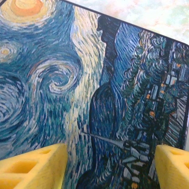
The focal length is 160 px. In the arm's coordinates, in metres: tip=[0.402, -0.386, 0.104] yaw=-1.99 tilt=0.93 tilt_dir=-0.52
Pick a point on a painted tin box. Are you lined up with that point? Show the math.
Painted tin box: at (81, 87)
Going straight down, the gripper lands at: (109, 143)
Error right in the picture ≈ -0.021 m
Error up in the picture ≈ 0.038 m
Picture right, in the arm's axes = (cos(yaw), sin(yaw)) = (cos(-1.99), sin(-1.99)) = (-0.407, -0.913)
Picture up, in the arm's axes = (-sin(yaw), cos(yaw)) = (0.913, -0.407)
Move = error right * picture right + error up * picture up = -0.021 * (-0.407, -0.913) + 0.038 * (0.913, -0.407) = (0.043, 0.004) m
Goal = tip + move = (0.402, -0.386) + (0.043, 0.004) = (0.445, -0.382) m
Length of the move = sqrt(0.043^2 + 0.004^2) = 0.043 m
Lined up (within 0.02 m)? 0.043 >= 0.02, so no
